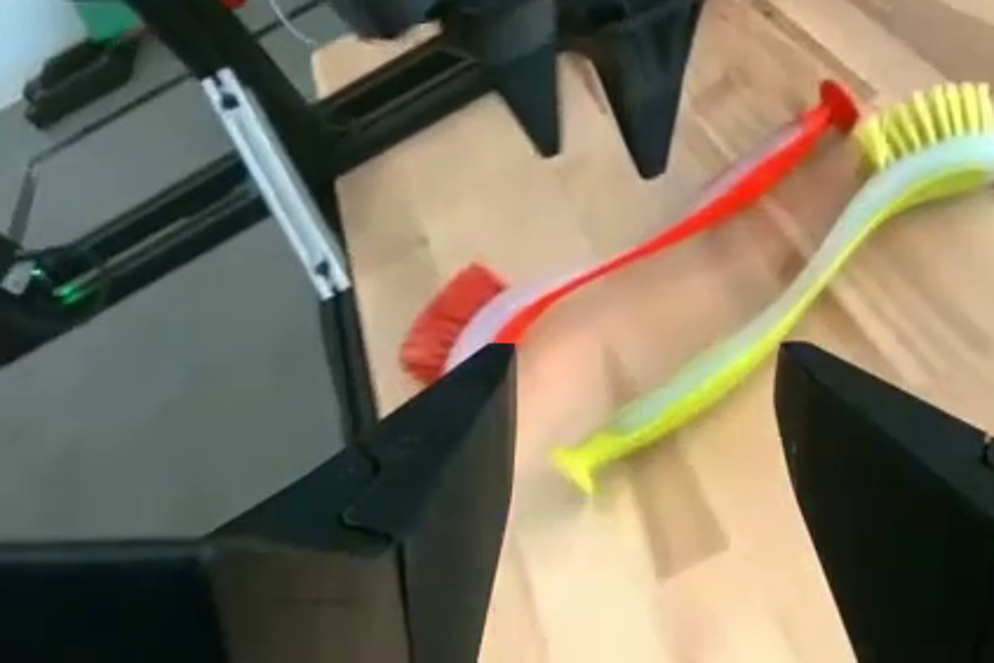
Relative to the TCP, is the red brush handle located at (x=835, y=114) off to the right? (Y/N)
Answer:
Y
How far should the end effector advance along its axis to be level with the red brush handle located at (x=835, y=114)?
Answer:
29.3 centimeters ahead.
